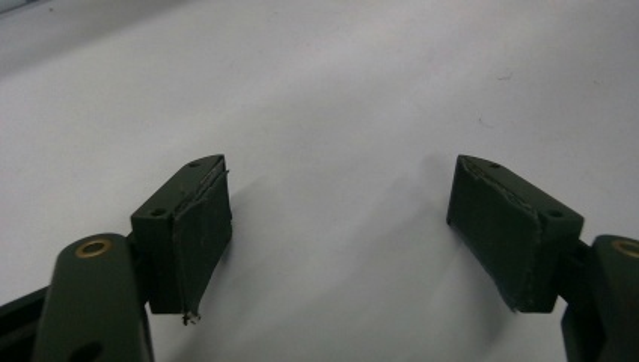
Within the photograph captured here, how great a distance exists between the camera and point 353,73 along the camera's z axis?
136 millimetres

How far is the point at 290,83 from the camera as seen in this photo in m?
0.13

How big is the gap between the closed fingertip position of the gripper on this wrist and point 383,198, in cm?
1.2

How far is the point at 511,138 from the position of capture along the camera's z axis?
0.12 meters

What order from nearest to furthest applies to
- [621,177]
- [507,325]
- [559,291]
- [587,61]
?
[559,291] → [507,325] → [621,177] → [587,61]

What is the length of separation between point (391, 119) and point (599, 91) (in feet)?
0.29

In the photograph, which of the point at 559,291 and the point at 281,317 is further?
the point at 281,317

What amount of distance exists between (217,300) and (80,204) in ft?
0.19

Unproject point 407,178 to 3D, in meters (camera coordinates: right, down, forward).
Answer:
(0.031, -0.001, 0.114)

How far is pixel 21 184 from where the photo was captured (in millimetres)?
112

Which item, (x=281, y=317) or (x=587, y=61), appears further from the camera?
(x=587, y=61)

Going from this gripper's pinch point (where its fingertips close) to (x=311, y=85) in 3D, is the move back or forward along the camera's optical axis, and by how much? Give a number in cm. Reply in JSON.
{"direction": "forward", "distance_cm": 2.1}

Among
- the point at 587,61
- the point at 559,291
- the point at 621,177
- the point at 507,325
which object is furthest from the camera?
the point at 587,61

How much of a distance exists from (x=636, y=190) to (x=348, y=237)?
0.10 meters

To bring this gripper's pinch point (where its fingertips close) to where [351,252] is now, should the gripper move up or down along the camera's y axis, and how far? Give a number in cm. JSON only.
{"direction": "down", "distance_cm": 2.0}

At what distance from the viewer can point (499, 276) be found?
0.07 m

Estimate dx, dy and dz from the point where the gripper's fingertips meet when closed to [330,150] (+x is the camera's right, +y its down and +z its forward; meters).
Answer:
(-0.006, -0.013, 0.007)

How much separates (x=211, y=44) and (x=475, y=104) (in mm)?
114

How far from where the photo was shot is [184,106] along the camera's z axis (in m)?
0.13

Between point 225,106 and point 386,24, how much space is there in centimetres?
8.3

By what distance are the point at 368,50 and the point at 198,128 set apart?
79mm

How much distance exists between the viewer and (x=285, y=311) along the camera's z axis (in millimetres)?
94

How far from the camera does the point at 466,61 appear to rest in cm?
14.0

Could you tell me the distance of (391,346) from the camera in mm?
90

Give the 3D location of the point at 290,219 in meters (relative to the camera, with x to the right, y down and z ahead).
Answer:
(-0.010, 0.012, 0.107)

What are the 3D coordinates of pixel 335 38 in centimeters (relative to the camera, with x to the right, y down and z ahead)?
(0.7, -6.4, 14.5)

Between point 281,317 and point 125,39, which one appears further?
point 125,39
